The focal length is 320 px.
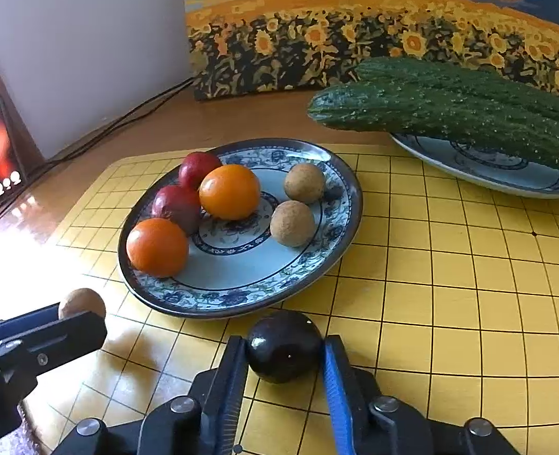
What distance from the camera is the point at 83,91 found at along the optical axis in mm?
405

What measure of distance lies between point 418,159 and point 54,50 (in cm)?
52.3

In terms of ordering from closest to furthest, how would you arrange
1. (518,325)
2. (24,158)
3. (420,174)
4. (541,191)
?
(518,325)
(541,191)
(420,174)
(24,158)

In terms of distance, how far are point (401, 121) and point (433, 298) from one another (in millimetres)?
108

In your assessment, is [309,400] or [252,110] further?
[252,110]

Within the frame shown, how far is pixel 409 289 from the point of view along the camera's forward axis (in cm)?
13.9

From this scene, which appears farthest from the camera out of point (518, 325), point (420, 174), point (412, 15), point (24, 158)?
point (24, 158)

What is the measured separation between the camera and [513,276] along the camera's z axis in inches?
5.11

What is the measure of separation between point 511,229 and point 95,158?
43.5 centimetres

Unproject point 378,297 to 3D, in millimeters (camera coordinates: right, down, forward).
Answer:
(46, 32, 139)

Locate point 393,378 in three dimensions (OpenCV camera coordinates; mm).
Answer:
(46, 60, 110)

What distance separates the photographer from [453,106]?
0.158 meters

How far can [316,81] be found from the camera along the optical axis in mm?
342

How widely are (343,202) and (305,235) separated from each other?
0.118 feet

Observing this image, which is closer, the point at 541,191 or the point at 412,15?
the point at 541,191

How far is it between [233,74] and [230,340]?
348mm

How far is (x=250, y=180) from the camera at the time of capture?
0.569 feet

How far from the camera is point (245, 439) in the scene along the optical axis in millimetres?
103

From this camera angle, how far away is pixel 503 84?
195 mm

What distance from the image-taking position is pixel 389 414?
6.8 cm

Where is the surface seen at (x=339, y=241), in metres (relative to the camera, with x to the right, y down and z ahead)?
(0.029, 0.006, 0.152)

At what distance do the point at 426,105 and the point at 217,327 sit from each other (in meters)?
0.171

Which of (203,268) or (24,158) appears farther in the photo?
(24,158)
